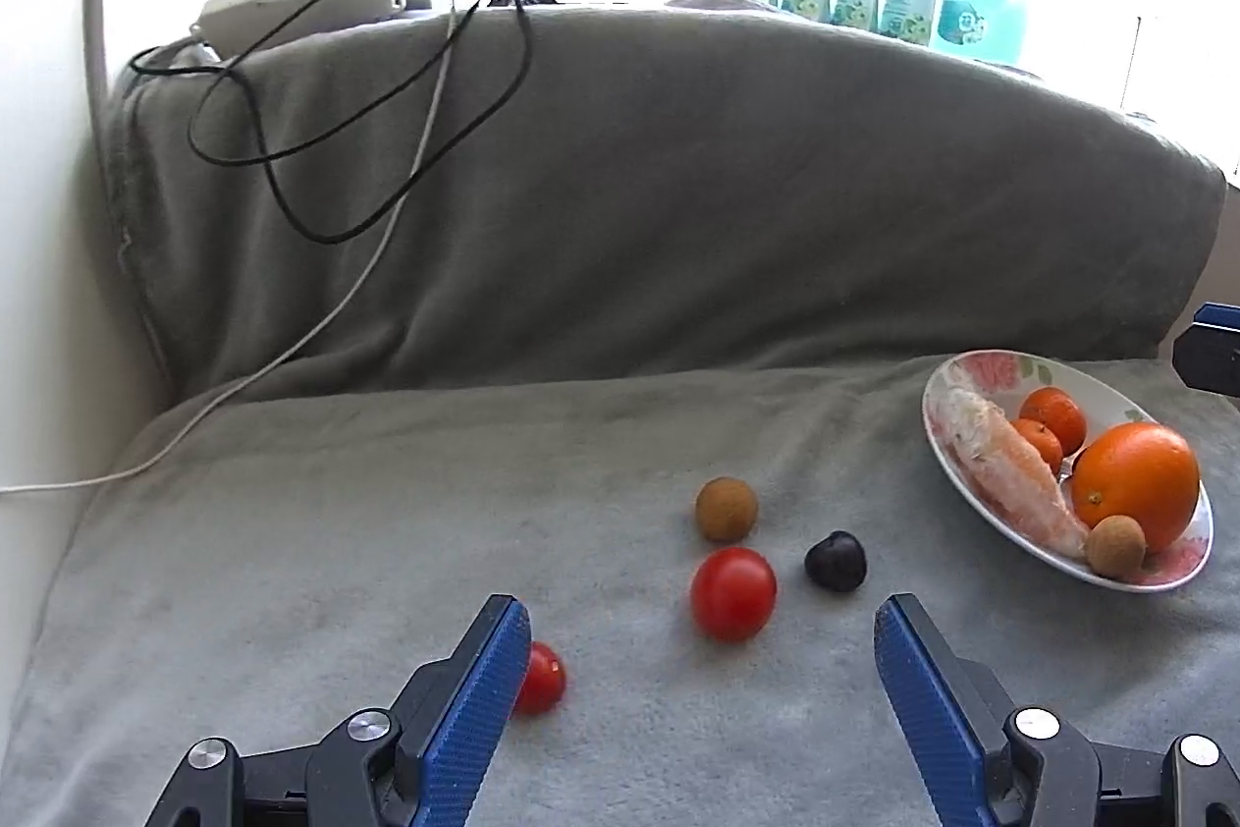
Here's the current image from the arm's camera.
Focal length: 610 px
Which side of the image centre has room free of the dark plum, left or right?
left
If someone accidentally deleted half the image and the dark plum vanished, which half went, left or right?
right
